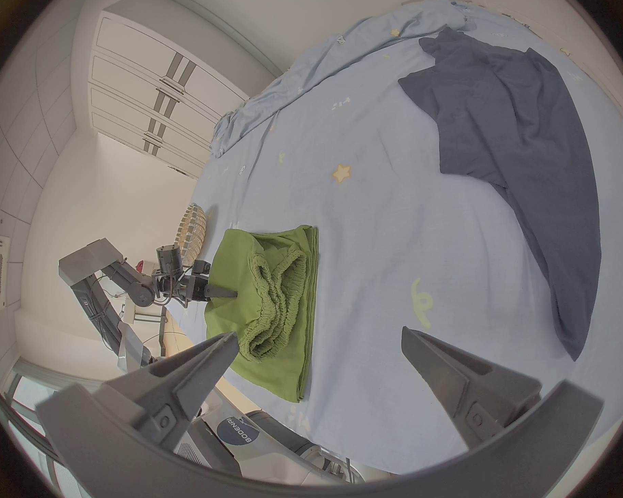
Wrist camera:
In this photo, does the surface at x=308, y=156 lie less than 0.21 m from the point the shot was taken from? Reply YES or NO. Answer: NO
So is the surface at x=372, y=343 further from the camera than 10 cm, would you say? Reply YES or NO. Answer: YES
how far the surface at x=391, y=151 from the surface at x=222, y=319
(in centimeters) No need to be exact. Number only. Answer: 39
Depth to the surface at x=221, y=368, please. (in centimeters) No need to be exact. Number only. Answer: 7
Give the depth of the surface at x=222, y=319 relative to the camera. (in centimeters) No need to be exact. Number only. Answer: 27
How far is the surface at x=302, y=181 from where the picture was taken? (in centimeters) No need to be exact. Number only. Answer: 34
